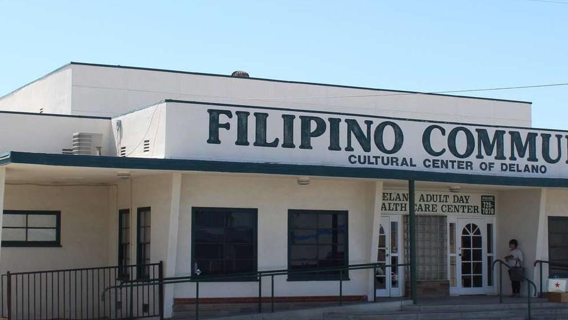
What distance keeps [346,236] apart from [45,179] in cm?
693

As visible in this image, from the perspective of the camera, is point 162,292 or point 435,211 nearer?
point 162,292

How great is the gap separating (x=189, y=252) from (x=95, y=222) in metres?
3.77

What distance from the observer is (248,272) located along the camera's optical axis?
1958 cm

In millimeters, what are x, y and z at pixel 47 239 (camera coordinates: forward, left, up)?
(21356, 5586, -1871)

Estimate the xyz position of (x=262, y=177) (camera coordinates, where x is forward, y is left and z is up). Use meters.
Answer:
(19.80, 0.46, -0.38)

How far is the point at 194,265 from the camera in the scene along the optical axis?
19.0 meters

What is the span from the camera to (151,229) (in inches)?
762

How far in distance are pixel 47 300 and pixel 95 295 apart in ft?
4.79

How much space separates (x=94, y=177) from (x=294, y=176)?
439 cm

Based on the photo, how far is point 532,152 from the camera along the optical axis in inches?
893

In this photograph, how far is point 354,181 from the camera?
68.7 ft

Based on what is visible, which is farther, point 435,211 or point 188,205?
point 435,211

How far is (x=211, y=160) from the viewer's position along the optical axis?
18.8 metres

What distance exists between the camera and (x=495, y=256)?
2380 cm

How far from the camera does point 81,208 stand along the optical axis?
21.6 meters

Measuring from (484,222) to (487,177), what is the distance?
105 inches

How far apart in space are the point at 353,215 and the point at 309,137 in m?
2.22

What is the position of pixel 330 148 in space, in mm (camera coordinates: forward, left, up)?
(20240, -1041, 252)

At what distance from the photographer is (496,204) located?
78.5 feet

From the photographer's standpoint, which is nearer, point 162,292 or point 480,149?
point 162,292
